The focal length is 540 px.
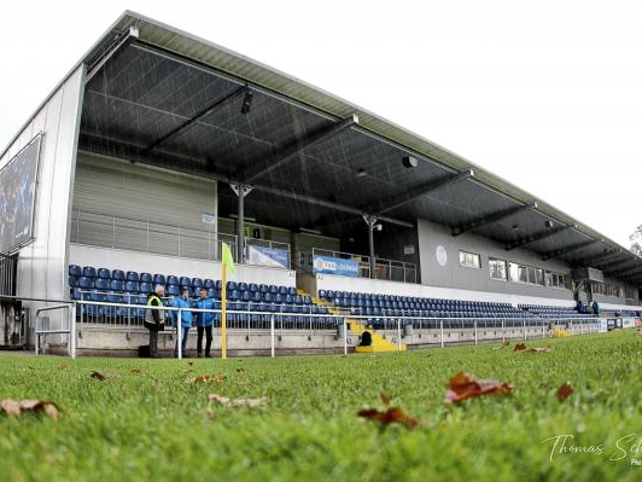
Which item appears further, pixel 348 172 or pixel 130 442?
pixel 348 172

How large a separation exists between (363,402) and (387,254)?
29.3 metres

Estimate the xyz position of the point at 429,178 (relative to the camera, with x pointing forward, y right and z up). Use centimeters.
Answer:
(2389, 476, 277)

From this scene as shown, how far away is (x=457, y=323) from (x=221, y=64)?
12981 millimetres

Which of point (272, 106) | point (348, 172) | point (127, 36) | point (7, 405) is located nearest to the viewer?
point (7, 405)

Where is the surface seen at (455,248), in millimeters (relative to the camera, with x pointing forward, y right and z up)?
(32705, 8126, -436)

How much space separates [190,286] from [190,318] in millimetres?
4822

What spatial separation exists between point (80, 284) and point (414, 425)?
14130 mm

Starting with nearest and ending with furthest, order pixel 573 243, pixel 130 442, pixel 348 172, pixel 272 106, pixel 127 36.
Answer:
pixel 130 442 → pixel 127 36 → pixel 272 106 → pixel 348 172 → pixel 573 243

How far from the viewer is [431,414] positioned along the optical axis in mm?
1587

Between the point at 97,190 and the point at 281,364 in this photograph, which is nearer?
the point at 281,364

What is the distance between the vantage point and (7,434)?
1532 millimetres

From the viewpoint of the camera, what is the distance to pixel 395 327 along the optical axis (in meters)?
18.7

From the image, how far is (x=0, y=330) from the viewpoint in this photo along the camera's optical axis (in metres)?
13.9

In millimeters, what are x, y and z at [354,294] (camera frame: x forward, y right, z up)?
(23488, 1440, -2303)

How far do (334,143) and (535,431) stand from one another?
60.8ft

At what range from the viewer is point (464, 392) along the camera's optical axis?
1.86 m

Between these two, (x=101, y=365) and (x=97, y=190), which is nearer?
(x=101, y=365)

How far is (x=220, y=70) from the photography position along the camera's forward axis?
46.4 ft

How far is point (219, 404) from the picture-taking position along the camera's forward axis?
7.33 ft

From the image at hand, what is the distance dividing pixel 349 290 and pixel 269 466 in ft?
75.8

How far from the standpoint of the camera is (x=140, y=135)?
17956 millimetres

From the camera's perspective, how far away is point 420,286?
2854 cm
